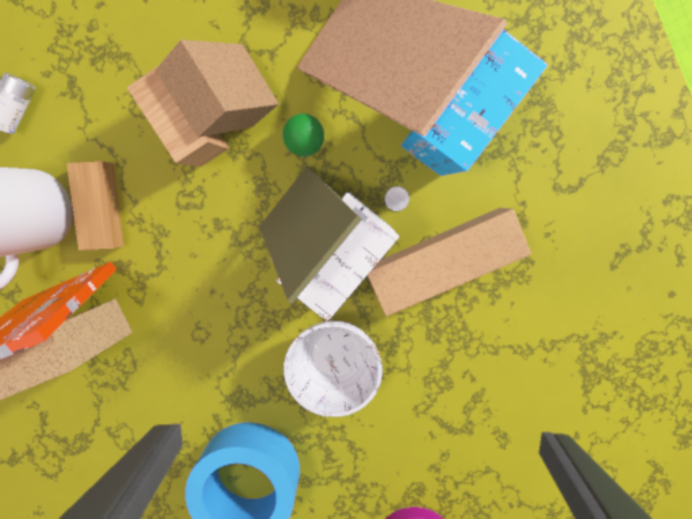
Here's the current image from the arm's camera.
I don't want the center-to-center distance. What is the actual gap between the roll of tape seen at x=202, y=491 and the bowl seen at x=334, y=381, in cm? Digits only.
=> 6.4
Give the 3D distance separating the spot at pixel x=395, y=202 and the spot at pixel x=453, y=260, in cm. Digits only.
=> 8.3
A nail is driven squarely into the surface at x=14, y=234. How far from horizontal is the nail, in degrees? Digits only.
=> 0
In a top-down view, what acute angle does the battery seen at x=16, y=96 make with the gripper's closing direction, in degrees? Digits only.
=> 58
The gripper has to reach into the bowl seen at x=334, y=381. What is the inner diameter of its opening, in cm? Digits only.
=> 8.8
